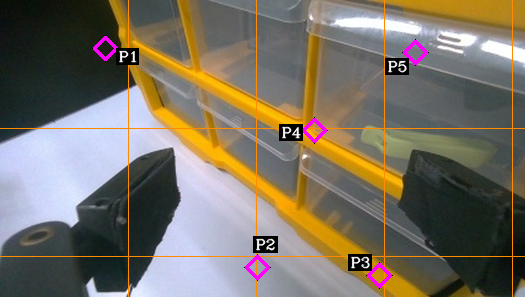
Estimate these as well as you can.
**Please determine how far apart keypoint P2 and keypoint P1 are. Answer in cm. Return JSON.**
{"estimate_cm": 39.6}

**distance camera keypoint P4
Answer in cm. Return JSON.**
{"estimate_cm": 17.2}

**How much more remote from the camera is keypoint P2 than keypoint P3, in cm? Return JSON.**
{"estimate_cm": 3.4}

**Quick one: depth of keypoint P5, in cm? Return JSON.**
{"estimate_cm": 10.1}

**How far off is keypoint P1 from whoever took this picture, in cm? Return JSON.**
{"estimate_cm": 41.5}

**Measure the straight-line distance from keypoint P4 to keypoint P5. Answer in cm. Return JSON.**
{"estimate_cm": 7.9}

